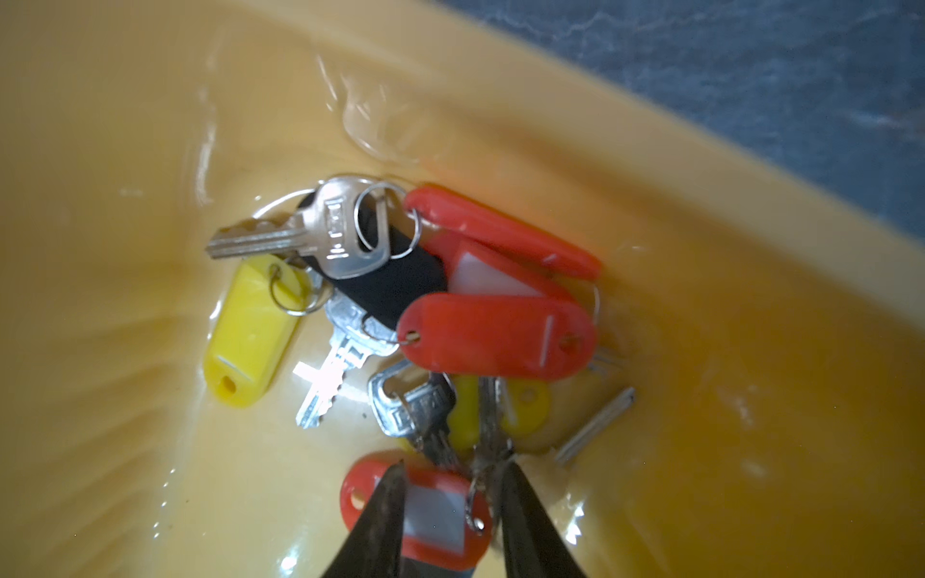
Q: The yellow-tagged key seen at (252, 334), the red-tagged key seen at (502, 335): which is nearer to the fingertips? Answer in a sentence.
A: Of the yellow-tagged key seen at (252, 334) and the red-tagged key seen at (502, 335), the one the claw is nearest to is the red-tagged key.
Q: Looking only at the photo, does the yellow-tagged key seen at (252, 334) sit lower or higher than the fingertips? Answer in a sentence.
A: In the photo, the yellow-tagged key seen at (252, 334) appears higher than the fingertips.
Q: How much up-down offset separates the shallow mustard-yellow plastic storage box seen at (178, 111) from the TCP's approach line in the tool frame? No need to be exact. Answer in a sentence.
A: In the gripper frame, the vertical correction needed to align with the shallow mustard-yellow plastic storage box seen at (178, 111) is 3 in up.
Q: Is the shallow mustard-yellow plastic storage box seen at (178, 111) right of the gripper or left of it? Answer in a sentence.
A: To line up with the shallow mustard-yellow plastic storage box seen at (178, 111), the gripper must shift left.
